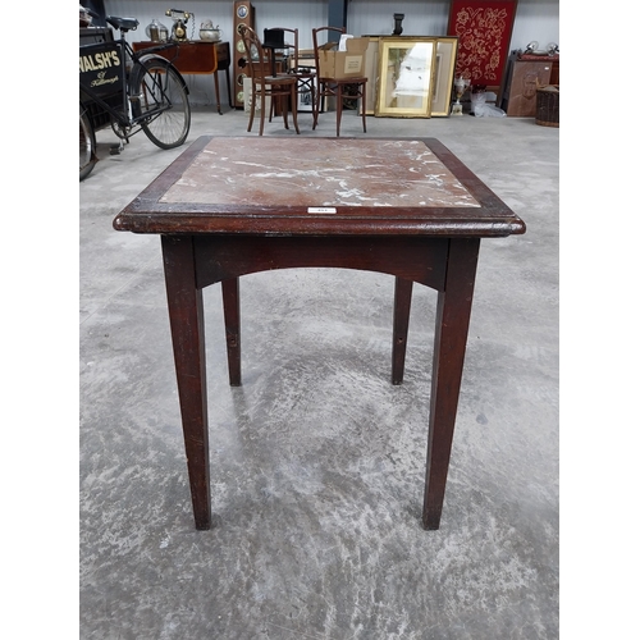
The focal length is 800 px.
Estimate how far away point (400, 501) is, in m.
1.526
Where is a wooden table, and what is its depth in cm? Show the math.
Position in the image: (318, 229)
Edges: (114, 225), (517, 233)
Apparent size = √((517 - 114)² + (233 - 225)²) = 403 px
Actual size ≈ 62.9 cm
Depth = focal length · actual size / apparent size = 800 · 62.9 / 403 = 124.9 cm
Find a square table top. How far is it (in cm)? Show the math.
Position in the image: (318, 190)
Edges: (145, 190), (521, 220)
Apparent size = √((521 - 145)² + (220 - 190)²) = 377 px
Actual size ≈ 60.7 cm
Depth = focal length · actual size / apparent size = 800 · 60.7 / 377 = 128.8 cm
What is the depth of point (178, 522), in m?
1.470
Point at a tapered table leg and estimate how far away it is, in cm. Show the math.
Position in the image: (188, 366)
Edges: (176, 236), (204, 528)
Apparent size = √((204 - 176)² + (528 - 236)²) = 293 px
Actual size ≈ 47.6 cm
Depth = focal length · actual size / apparent size = 800 · 47.6 / 293 = 130.0 cm
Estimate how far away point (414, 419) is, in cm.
175.5
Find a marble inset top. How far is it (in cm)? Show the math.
Position in the image: (320, 176)
Edges: (184, 173), (466, 188)
Apparent size = √((466 - 184)² + (188 - 173)²) = 282 px
Actual size ≈ 48.7 cm
Depth = focal length · actual size / apparent size = 800 · 48.7 / 282 = 138.2 cm
